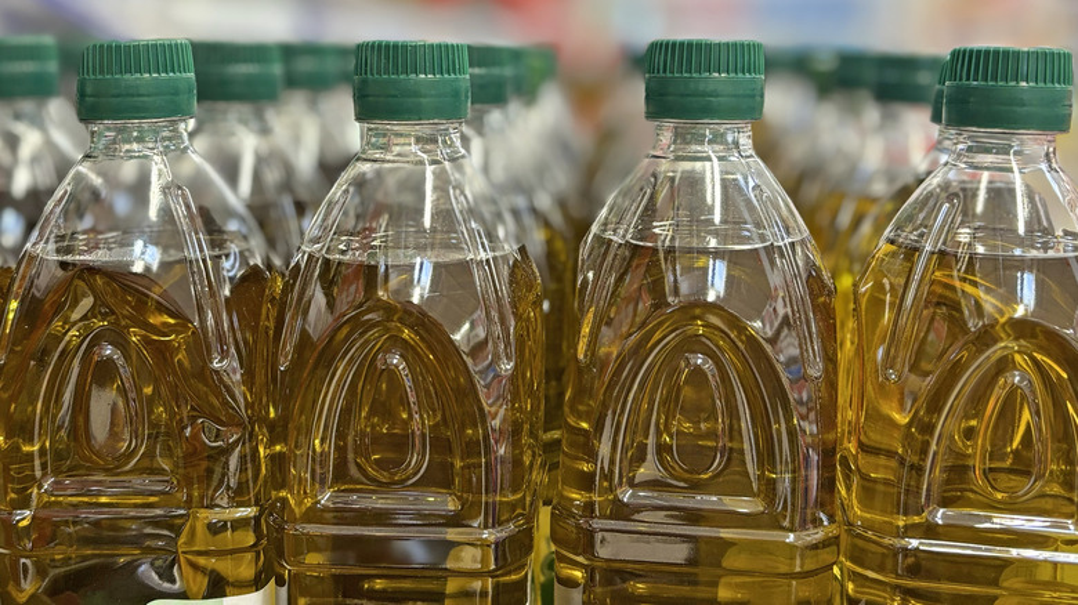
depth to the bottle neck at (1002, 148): 53.9 cm
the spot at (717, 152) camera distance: 55.1 cm
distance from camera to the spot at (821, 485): 54.3 cm
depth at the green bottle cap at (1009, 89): 50.9 cm
